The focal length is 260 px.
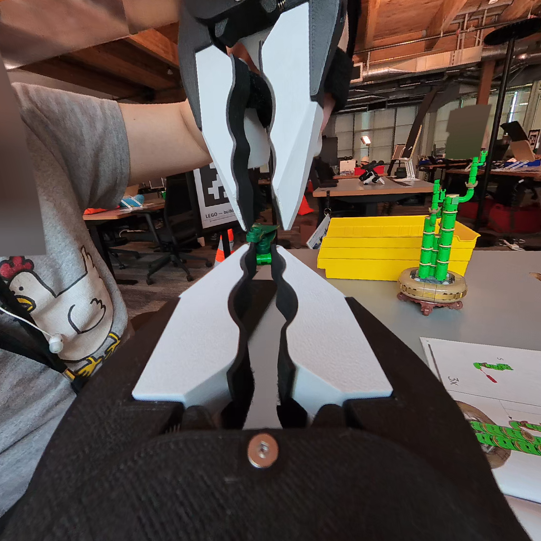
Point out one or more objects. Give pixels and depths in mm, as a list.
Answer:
- gold pot [434,289]: 409 mm
- leaf [268,229]: 148 mm
- grey table [513,294]: 473 mm
- bright green connector [263,255]: 142 mm
- yellow bin [371,247]: 537 mm

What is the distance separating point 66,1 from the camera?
110.57 inches

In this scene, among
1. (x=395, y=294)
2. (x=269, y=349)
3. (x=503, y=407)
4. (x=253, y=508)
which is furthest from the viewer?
(x=395, y=294)

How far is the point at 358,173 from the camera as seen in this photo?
3.88 m

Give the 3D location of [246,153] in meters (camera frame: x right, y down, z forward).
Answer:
(-0.014, -0.069, 0.153)

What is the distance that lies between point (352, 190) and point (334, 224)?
1061 millimetres

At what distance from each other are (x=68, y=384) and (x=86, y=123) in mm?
322

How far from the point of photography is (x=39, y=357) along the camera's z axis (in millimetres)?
264

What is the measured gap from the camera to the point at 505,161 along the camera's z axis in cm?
324.5

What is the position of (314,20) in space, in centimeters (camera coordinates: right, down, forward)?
(1.9, -11.1, 11.6)

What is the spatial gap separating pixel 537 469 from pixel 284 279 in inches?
10.77

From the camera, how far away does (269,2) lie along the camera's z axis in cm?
12.3

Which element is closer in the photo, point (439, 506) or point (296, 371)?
point (439, 506)

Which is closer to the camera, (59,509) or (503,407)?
(59,509)

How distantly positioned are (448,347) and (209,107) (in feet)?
1.29

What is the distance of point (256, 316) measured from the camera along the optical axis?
45.1 centimetres

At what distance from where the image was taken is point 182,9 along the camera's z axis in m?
0.14

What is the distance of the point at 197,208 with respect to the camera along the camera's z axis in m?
0.82
